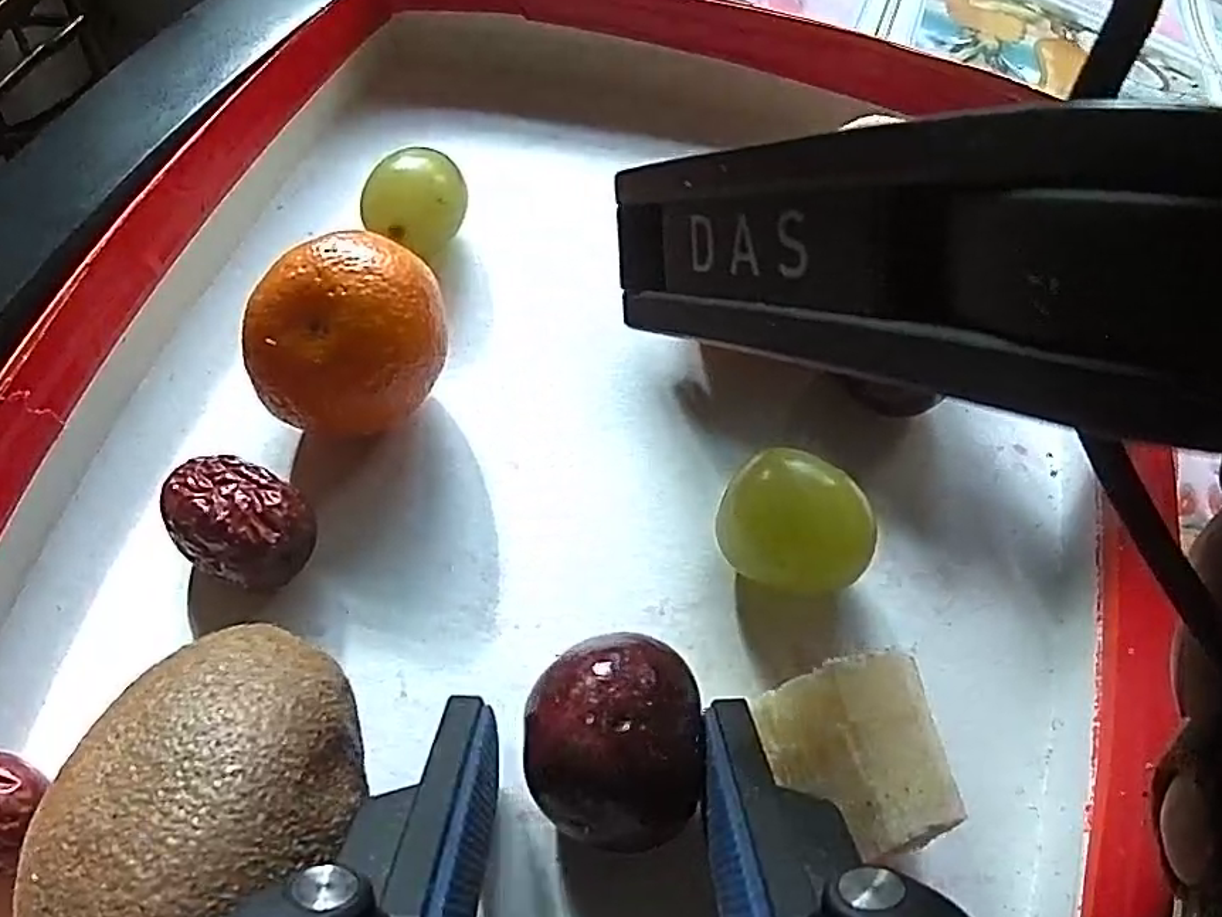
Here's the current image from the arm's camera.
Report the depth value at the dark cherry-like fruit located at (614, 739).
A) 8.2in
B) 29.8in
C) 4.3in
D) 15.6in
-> C
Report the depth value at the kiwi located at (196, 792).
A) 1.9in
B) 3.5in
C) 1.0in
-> B
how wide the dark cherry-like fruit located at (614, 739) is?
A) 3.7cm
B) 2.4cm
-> B
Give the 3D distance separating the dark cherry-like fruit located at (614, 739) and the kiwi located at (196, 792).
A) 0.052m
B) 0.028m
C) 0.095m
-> A
